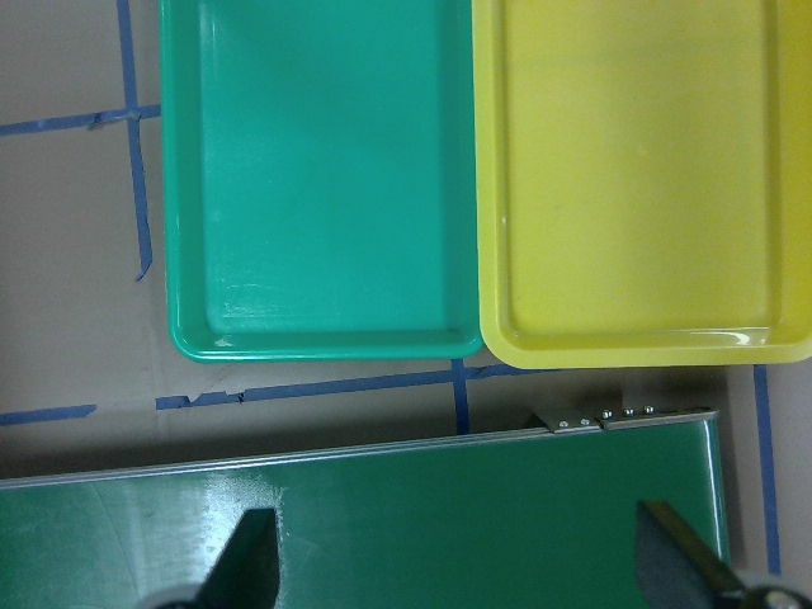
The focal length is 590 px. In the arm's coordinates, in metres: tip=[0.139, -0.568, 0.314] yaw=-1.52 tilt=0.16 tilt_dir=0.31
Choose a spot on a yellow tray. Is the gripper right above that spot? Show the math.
Yellow tray: pixel (635, 178)
Spot straight below the gripper: (441, 391)
Offset right in the picture ≈ 0.155 m
Offset up in the picture ≈ 0.164 m
Picture right, in the arm's axes = (cos(yaw), sin(yaw)) = (cos(-1.52), sin(-1.52)) = (0.051, -0.999)
Picture up, in the arm's axes = (-sin(yaw), cos(yaw)) = (0.999, 0.051)
Move = offset right × picture right + offset up × picture up = 0.155 × (0.051, -0.999) + 0.164 × (0.999, 0.051) = (0.172, -0.146) m
New position = tip + move = (0.139, -0.568) + (0.172, -0.146) = (0.311, -0.714) m
Length of the move = √(0.172² + (-0.146)²) = 0.226 m
Lined up (within 0.02 m)? 0.226 ≥ 0.02, so no
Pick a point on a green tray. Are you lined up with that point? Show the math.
Green tray: pixel (319, 178)
Spot straight below the gripper: (441, 391)
Offset right in the picture ≈ -0.093 m
Offset up in the picture ≈ 0.173 m
Picture right, in the arm's axes = (cos(yaw), sin(yaw)) = (cos(-1.52), sin(-1.52)) = (0.051, -0.999)
Picture up, in the arm's axes = (-sin(yaw), cos(yaw)) = (0.999, 0.051)
Move = offset right × picture right + offset up × picture up = -0.093 × (0.051, -0.999) + 0.173 × (0.999, 0.051) = (0.168, 0.102) m
New position = tip + move = (0.139, -0.568) + (0.168, 0.102) = (0.307, -0.466) m
Length of the move = √(0.168² + 0.102²) = 0.197 m
Lined up (within 0.02 m)? 0.197 ≥ 0.02, so no
